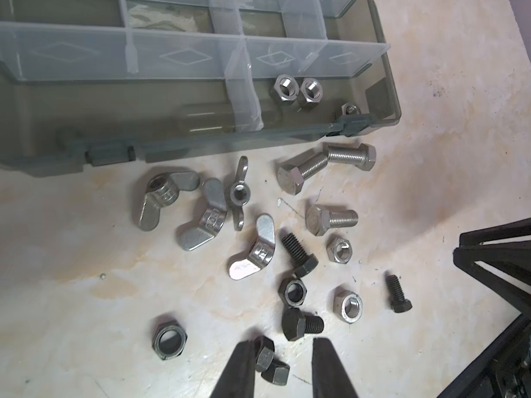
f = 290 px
Operator: How far away from the fingertips is the open organizer case near x=10, y=126?
Robot: Distance from the claw tips to the open organizer case near x=10, y=126 is estimated at 19.6 centimetres.
